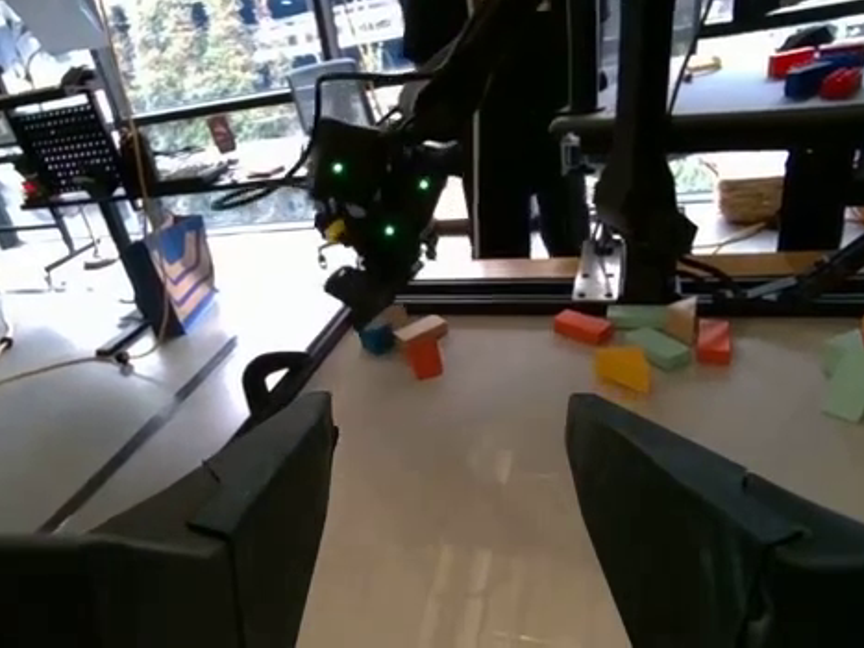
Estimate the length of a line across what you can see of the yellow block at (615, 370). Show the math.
True size ≈ 5.1 cm
Edges: (596, 370), (650, 370)
Size in pixels = 650 - 596 = 54 px
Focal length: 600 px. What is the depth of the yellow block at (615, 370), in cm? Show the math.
Distance = focal length * true size / size in pixels = 600 * 5.1 / 54 = 56.7 cm
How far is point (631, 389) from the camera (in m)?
0.568
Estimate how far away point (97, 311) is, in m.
3.536
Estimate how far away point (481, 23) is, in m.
0.519
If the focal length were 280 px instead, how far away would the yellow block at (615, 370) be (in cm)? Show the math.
Distance = focal length * true size / size in pixels = 280 * 5.1 / 54 = 26.4 cm
